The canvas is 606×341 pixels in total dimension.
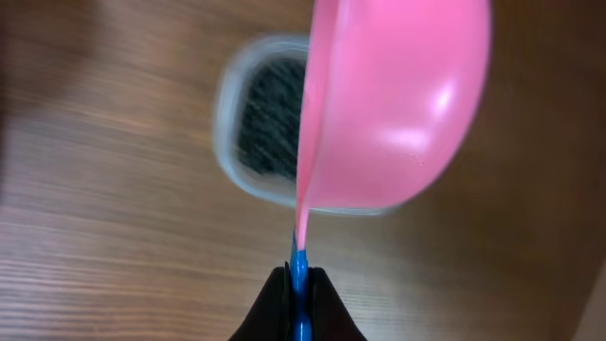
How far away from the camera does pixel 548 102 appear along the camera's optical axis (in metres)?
0.362

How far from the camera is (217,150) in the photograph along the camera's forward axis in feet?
0.923

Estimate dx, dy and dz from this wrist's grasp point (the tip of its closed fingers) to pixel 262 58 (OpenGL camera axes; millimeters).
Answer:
(-25, 112, -117)

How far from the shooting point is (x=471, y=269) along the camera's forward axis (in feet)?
1.262

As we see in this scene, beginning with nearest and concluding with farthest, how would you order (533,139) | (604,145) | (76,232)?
1. (76,232)
2. (533,139)
3. (604,145)

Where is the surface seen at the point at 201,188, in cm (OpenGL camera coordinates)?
(-9.2, -1.7, -28.5)

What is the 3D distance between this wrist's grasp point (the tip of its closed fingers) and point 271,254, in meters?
0.228

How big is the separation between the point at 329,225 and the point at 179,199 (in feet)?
0.500

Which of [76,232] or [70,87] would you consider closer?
[70,87]

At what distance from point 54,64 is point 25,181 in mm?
98

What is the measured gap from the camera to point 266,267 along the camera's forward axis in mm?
317

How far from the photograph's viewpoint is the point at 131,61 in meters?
0.251

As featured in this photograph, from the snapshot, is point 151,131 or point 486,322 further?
point 486,322

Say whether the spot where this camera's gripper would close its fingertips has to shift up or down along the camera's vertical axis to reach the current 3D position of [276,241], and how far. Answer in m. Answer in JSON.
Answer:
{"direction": "down", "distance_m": 0.038}

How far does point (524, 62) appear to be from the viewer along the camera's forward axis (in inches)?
13.51

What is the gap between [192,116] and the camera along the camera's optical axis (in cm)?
27.1

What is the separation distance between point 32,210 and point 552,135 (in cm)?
55.3

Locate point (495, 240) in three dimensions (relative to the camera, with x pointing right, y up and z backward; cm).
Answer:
(24.7, -8.9, -38.5)

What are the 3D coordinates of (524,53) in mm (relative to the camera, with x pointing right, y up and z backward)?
(252, 130, -341)

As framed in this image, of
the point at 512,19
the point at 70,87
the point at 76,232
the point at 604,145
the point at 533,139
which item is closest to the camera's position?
the point at 70,87

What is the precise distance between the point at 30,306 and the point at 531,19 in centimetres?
57.4

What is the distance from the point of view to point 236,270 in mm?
309

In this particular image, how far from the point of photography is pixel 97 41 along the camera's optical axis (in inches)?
9.54

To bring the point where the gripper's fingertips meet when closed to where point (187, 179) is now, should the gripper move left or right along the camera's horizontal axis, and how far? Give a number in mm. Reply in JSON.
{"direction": "left", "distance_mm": 103}

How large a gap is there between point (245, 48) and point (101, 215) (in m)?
0.194

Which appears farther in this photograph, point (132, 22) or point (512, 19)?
point (512, 19)

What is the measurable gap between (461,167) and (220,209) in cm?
27.0
